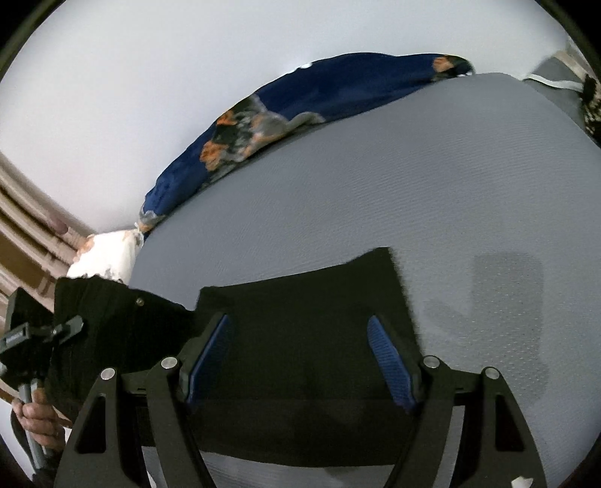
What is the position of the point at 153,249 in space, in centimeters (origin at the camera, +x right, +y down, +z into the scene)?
(-42.4, -1.7, 57.5)

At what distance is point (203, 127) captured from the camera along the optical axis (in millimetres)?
494

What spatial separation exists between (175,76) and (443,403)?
2.158 feet

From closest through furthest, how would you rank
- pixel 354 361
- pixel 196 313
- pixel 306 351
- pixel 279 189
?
1. pixel 354 361
2. pixel 306 351
3. pixel 196 313
4. pixel 279 189

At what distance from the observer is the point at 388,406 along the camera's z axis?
0.15 meters

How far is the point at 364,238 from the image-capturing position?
0.25m

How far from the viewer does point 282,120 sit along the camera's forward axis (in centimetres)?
39.8

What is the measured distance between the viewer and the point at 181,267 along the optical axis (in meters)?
0.43

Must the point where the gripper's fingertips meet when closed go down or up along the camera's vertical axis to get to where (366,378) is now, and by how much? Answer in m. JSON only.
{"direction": "down", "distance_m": 0.069}

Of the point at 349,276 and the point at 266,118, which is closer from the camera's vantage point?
the point at 349,276

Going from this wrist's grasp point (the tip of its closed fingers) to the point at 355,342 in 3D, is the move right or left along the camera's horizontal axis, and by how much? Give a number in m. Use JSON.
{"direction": "right", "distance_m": 0.050}

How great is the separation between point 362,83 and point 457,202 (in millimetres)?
301

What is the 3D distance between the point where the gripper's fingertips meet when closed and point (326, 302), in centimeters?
10.4

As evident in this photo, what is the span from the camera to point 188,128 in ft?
1.61

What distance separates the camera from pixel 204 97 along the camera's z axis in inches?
16.76

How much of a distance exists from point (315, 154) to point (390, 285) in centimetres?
27.3

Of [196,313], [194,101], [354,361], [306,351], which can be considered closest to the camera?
[354,361]

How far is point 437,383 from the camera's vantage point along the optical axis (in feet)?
0.20

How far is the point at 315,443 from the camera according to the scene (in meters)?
0.15

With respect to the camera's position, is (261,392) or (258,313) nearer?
(261,392)

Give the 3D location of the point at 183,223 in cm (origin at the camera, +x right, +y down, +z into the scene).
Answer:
(-29.0, -8.0, 52.8)

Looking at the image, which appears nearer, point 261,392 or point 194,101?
point 261,392

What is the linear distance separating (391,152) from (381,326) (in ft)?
0.91

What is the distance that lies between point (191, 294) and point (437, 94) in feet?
1.91

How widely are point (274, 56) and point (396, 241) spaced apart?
45.9 cm

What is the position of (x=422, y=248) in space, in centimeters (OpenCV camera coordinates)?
(12.2, -0.6, 20.9)

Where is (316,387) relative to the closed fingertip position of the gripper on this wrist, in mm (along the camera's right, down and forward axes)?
(15, 85, 57)
